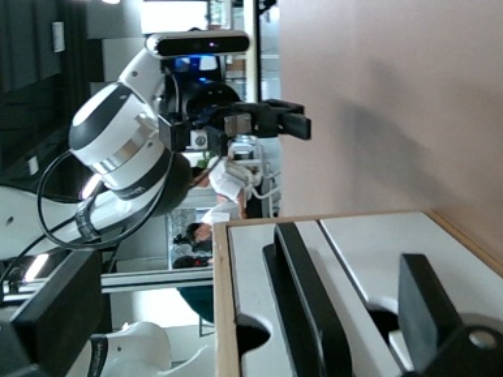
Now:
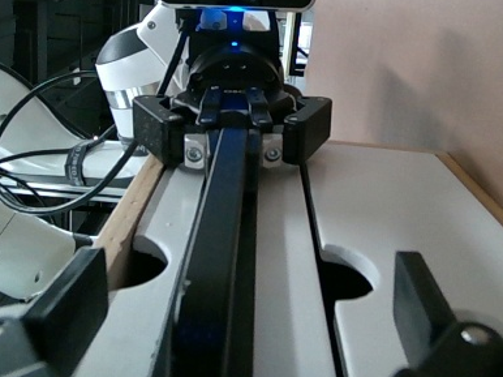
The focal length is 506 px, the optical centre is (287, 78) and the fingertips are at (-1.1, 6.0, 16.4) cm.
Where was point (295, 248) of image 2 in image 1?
[350, 304]
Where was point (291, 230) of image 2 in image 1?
[342, 292]
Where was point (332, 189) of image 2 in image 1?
[351, 245]
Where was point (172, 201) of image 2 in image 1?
[249, 283]
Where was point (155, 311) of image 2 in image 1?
[280, 361]
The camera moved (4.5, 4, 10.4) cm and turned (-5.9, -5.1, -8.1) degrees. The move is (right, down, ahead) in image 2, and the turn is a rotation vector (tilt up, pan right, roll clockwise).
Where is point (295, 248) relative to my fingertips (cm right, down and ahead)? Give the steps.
In image 1: (350, 304)
Lens distortion: small
Without the rotation = (350, 304) rotated by (5.9, 5.1, 8.1) degrees = (365, 256)
Disparity in x = 365 - 295 = 70 px
Pixels from centre = 365 - 287 = 78 px
Depth = (focal length * move right - pixels from centre * move ahead) / disparity = (506 * 4.5 - 78 * 10.4) / 70 = (2277 - 811.2) / 70 = 1465.8 / 70 = 20.9 cm
Right of the camera = (x - centre x) * depth / focal length = (295 - 287) * 20.9 / 506 = 0.3 cm
Down from the camera = (y - centre y) * depth / focal length = (248 - 78) * 20.9 / 506 = 7.0 cm
Offset = (right, down, depth) - fingertips = (0.3, 7.0, 20.9) - (-1.1, 6.0, 16.4) = (1.4, 1.0, 4.5) cm
Between the fingers? no
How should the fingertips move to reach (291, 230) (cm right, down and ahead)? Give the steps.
In image 1: (342, 292)
Lens distortion: small
Without the rotation = (342, 292) rotated by (5.9, 5.1, 8.1) degrees = (359, 244)
Disparity in x = 359 - 291 = 68 px
Pixels from centre = 359 - 287 = 72 px
Depth = (focal length * move right - pixels from centre * move ahead) / disparity = (506 * 4.5 - 72 * 10.4) / 68 = (2277 - 748.8) / 68 = 1528.2 / 68 = 22.5 cm
Right of the camera = (x - centre x) * depth / focal length = (291 - 287) * 22.5 / 506 = 0.2 cm
Down from the camera = (y - centre y) * depth / focal length = (230 - 78) * 22.5 / 506 = 6.8 cm
Offset = (right, down, depth) - fingertips = (0.2, 6.8, 22.5) - (-1.1, 6.0, 16.4) = (1.3, 0.8, 6.1) cm
Between the fingers? no
